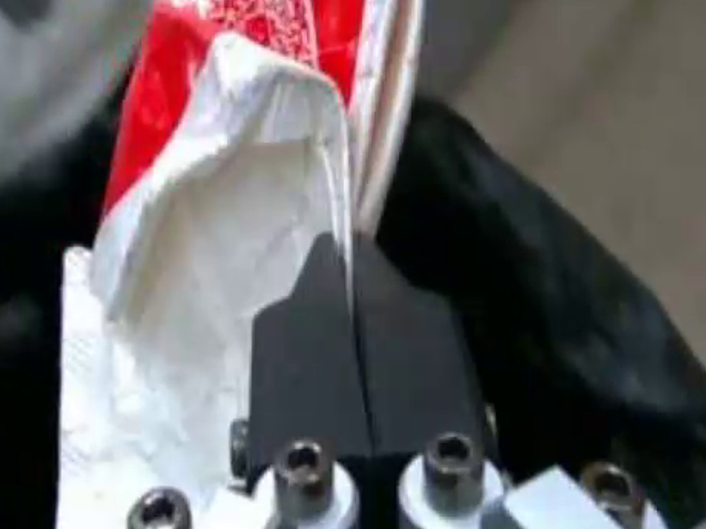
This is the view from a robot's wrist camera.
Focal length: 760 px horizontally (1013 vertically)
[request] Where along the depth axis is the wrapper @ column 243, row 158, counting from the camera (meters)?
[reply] Somewhere near 0.180 m.
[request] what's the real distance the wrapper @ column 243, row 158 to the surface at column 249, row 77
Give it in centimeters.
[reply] Close to 1.5 cm.
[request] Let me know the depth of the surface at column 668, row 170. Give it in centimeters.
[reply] That's 74.1 cm.
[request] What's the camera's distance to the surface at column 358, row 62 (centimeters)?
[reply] About 18.2 cm from the camera.
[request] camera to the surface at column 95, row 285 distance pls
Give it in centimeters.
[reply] 19.5 cm.
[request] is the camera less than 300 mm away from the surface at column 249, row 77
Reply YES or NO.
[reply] YES
